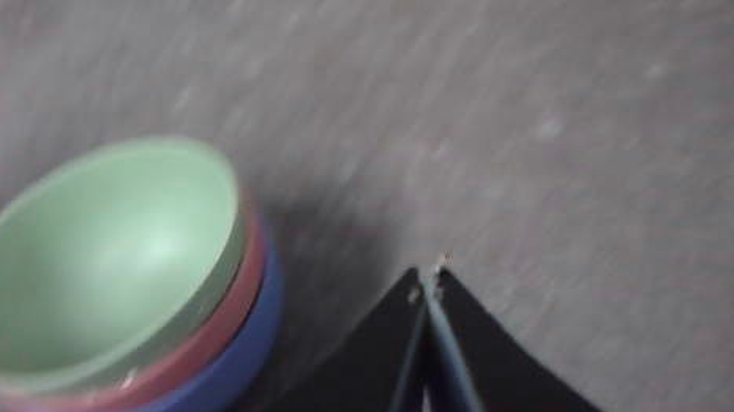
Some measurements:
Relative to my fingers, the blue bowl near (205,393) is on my left.
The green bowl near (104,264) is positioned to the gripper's left.
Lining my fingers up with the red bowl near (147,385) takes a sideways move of 12.3 cm left.
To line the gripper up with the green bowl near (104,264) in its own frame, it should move 19.2 cm left and 14.7 cm down.
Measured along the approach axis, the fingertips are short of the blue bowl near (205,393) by 16.0 cm.
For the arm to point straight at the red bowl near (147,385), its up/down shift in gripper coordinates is 13.9 cm down.
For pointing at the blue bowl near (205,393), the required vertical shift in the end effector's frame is down.
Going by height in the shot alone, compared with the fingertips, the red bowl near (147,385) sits lower.
